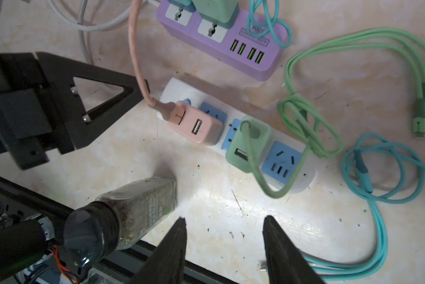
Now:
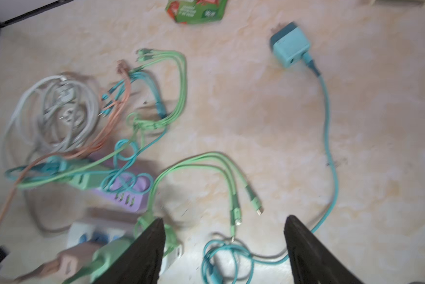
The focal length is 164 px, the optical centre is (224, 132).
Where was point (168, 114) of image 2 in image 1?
out of view
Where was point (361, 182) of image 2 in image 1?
out of view
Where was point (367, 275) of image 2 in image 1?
out of view
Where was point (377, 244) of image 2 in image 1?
out of view
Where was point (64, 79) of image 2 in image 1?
out of view
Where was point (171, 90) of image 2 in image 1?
out of view
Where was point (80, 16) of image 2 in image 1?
out of view
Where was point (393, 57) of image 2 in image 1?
out of view
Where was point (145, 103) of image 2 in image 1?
out of view
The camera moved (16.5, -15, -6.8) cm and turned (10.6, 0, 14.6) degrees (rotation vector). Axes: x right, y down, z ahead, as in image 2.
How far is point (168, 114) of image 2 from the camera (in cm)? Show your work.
Match in image 1: out of view, so can't triangulate
Depth by eye ≈ 29.6 cm
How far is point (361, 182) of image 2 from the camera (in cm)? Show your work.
Match in image 1: out of view, so can't triangulate
Depth by eye ≈ 20.7 cm
